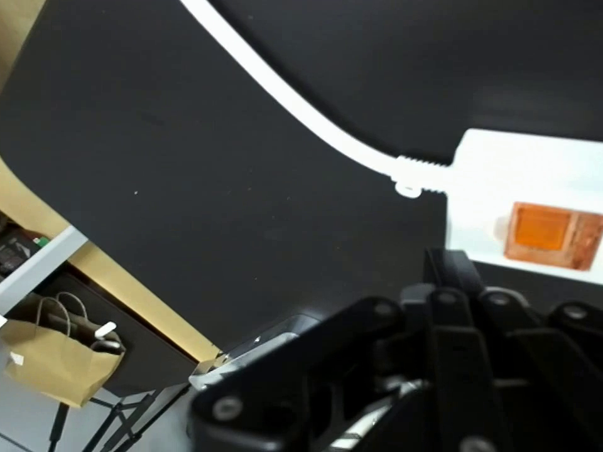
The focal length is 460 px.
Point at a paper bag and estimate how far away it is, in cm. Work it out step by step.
Location: (53, 365)
Edges: (21, 320), (100, 387)
Size in pixels = sqrt((100 - 21)^2 + (387 - 320)^2) = 104 px
True size ≈ 25.5 cm
Depth = focal length * true size / size in pixels = 460 * 25.5 / 104 = 112.8 cm
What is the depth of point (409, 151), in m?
0.234
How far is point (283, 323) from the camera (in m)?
0.380
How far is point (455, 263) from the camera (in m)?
0.154
